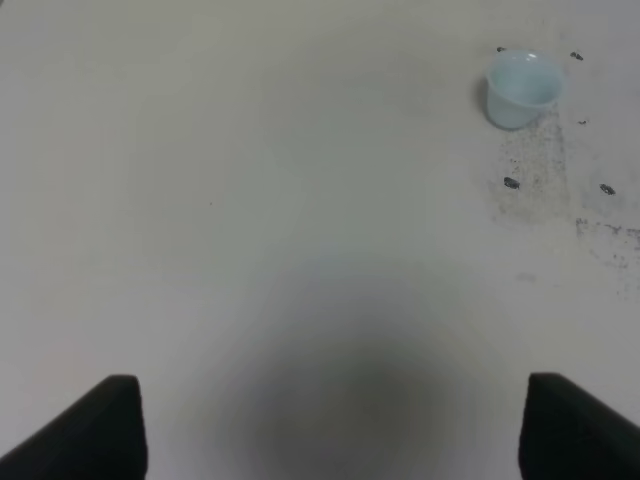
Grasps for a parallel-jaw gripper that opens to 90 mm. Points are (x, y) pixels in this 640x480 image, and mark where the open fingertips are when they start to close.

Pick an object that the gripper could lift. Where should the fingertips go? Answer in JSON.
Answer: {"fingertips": [[465, 84], [563, 124]]}

